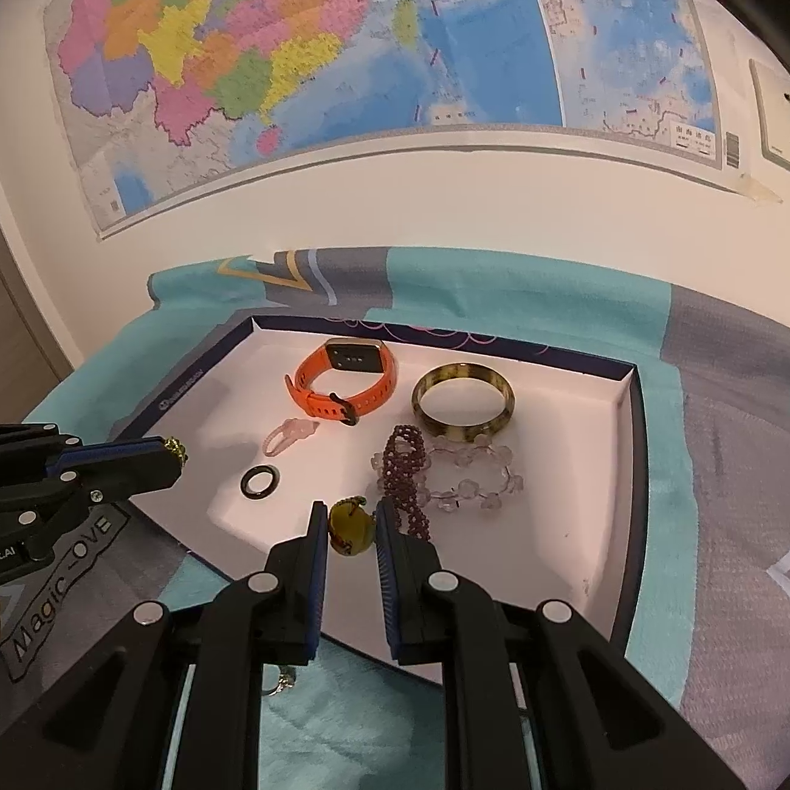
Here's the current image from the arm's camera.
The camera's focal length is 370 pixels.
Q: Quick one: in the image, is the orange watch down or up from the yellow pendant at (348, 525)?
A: Up.
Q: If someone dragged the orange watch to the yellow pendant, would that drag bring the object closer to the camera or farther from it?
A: Closer.
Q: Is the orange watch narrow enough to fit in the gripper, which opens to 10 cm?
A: Yes.
